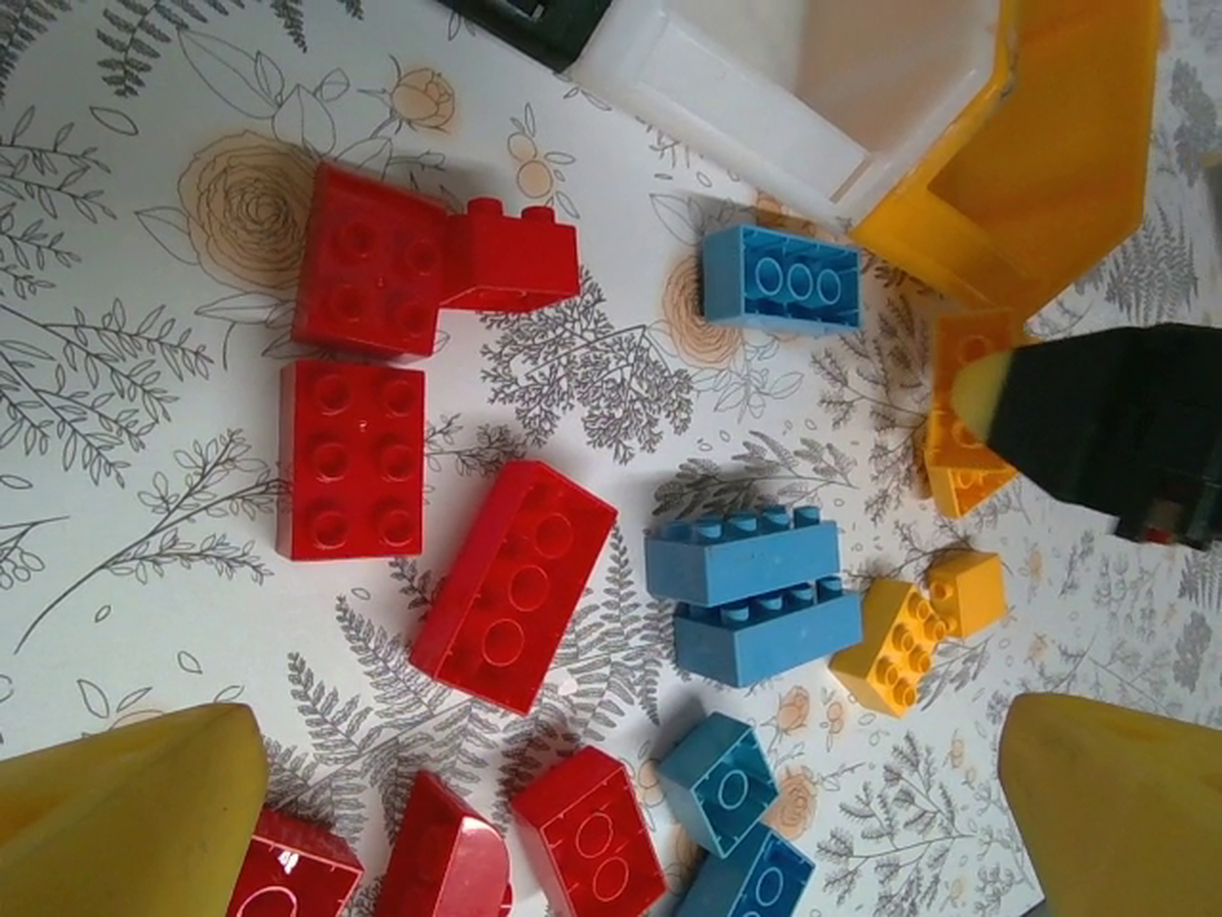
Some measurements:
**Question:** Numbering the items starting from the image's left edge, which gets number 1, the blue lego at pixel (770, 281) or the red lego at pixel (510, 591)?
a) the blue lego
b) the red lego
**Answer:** b) the red lego

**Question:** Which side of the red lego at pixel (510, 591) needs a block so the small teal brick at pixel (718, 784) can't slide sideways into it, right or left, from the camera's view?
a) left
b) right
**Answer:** b) right

